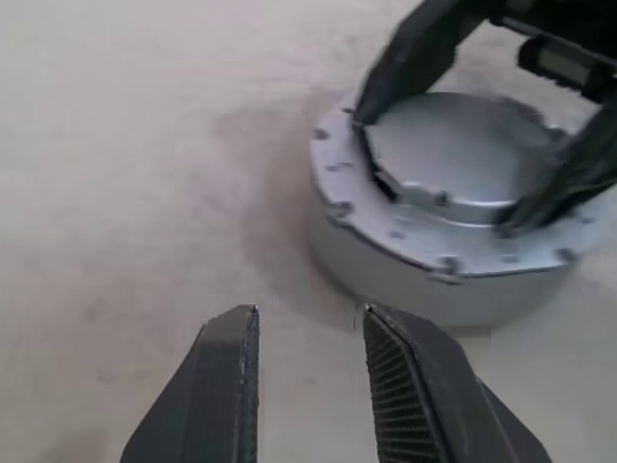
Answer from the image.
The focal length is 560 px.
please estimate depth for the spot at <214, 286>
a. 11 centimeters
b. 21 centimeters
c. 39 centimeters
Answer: b
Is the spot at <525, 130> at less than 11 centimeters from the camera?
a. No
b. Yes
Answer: a
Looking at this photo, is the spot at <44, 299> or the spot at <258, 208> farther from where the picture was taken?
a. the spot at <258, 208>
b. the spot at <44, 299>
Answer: a
